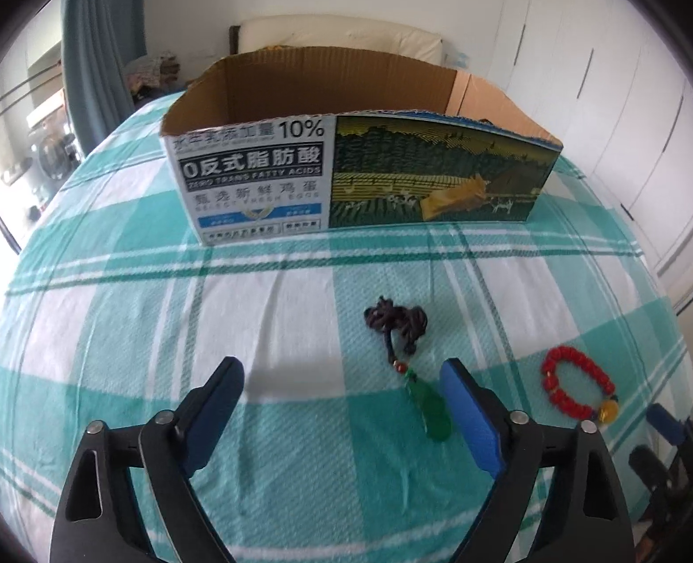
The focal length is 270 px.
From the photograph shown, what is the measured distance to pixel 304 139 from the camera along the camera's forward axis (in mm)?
119

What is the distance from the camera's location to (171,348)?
0.387ft

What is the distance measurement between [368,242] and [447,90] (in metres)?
0.27

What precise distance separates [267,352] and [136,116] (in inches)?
23.31

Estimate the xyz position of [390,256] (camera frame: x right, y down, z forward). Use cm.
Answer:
(2.7, -1.6, 16.8)

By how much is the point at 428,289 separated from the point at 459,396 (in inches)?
3.01

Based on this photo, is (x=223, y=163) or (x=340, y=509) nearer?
(x=340, y=509)

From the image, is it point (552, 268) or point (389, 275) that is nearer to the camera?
point (389, 275)

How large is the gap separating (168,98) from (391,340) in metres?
0.68

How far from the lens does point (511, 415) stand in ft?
0.22

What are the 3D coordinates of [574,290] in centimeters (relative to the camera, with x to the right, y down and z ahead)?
(19.0, 0.6, 16.9)

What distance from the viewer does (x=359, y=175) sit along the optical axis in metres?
0.14

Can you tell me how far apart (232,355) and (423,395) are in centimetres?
9.2

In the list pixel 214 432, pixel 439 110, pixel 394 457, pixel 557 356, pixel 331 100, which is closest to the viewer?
pixel 214 432

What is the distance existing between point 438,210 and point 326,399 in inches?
5.61

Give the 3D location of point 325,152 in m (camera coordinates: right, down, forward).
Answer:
(-0.011, -0.065, 0.128)

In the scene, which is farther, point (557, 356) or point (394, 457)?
point (557, 356)

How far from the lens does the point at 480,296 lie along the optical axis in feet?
0.51

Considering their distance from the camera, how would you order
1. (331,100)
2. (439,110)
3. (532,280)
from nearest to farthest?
1. (532,280)
2. (331,100)
3. (439,110)

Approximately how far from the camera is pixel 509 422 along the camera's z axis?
64 millimetres

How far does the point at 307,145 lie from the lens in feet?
0.40

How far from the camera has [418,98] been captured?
0.28 meters

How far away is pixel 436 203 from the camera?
17.5cm
